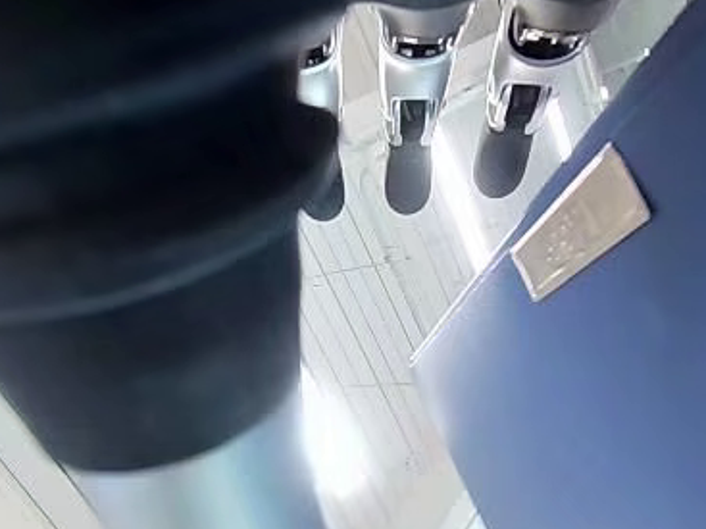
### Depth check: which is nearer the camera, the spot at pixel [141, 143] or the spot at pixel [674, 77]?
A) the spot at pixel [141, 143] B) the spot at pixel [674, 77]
A

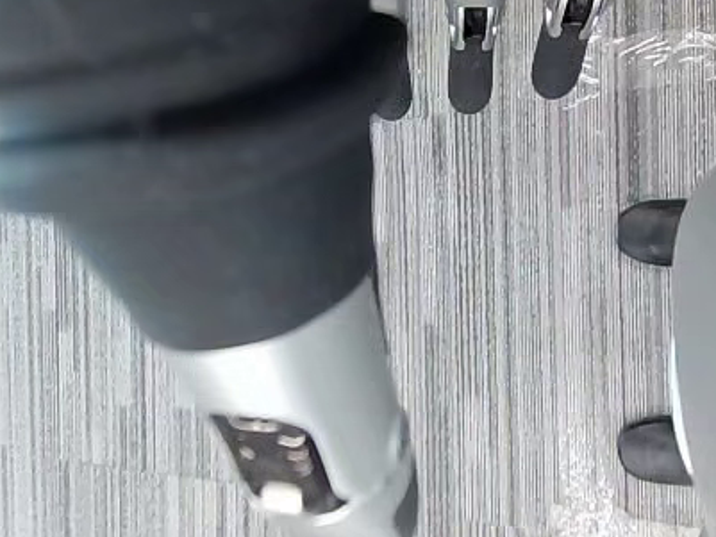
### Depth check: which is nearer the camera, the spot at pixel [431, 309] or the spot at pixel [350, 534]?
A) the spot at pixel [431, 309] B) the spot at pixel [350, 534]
B

